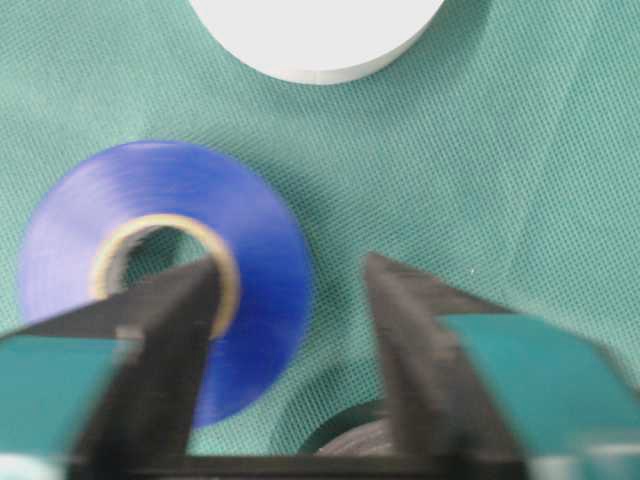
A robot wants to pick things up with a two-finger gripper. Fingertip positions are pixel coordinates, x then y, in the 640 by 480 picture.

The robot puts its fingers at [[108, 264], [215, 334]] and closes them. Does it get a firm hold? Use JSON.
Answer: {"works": false, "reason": "too_narrow"}

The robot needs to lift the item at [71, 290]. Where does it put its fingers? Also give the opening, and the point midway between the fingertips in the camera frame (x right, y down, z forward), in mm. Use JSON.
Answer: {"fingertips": [[26, 209], [338, 307]], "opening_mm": 89, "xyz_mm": [-36, 3, 177]}

